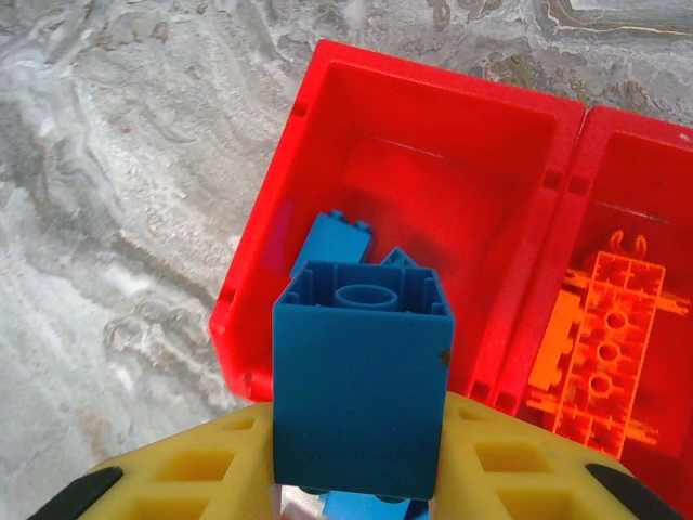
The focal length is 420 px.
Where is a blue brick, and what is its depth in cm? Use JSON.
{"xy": [360, 379], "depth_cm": 7.6}
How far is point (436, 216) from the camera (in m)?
0.250
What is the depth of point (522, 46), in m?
0.254
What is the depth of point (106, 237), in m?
0.289
